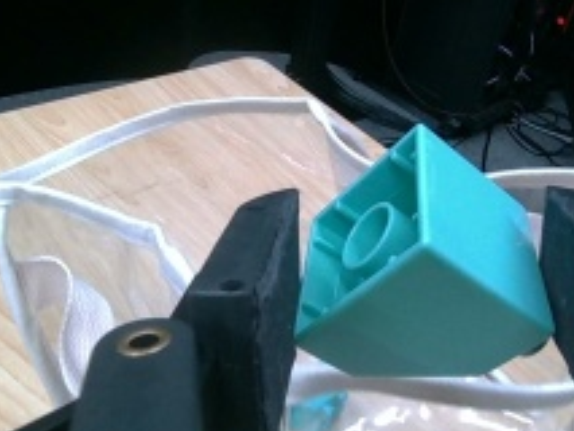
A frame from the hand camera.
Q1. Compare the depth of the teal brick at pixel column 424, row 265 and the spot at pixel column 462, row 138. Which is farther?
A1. The spot at pixel column 462, row 138 is deeper.

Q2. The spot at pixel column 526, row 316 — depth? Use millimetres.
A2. I'd say 84 millimetres.

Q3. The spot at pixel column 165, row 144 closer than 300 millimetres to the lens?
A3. No

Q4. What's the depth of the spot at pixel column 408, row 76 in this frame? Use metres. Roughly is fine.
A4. That's 1.75 metres.

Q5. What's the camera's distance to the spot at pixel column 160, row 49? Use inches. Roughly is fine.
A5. Somewhere near 62 inches.

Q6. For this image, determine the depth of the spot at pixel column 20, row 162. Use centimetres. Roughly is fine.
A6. Somewhere near 52 centimetres.

